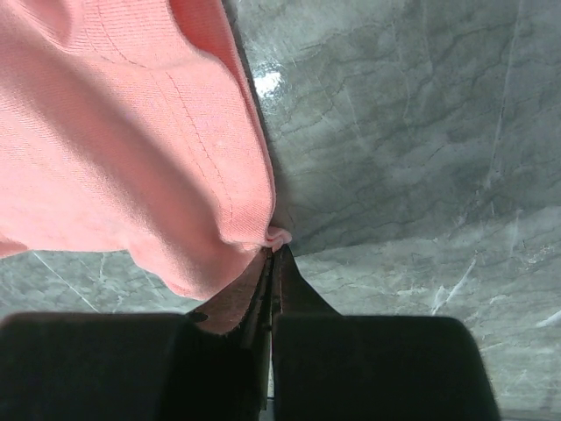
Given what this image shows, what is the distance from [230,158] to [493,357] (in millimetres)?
175

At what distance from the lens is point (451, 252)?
0.129 meters

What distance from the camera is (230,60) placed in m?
0.089

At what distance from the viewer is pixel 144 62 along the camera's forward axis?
90mm

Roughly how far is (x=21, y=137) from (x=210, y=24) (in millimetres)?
78

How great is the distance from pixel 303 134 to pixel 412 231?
55 millimetres

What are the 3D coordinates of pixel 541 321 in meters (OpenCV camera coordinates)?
(0.111, 0.049, 0.149)

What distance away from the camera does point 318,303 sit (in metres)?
0.084

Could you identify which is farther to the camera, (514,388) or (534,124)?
(514,388)

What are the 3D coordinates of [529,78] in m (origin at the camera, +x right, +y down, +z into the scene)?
(0.056, -0.030, 0.079)

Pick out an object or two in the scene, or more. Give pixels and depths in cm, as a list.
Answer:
- peach shirt [114, 131]: 10.9 cm

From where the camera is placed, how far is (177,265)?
0.132 m

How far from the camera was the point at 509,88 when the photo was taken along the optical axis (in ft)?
0.269

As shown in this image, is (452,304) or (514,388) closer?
(452,304)

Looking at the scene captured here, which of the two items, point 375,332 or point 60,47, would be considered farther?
point 60,47

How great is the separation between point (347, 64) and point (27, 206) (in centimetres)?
15.7

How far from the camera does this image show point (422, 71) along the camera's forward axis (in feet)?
0.274

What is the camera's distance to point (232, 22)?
0.085m
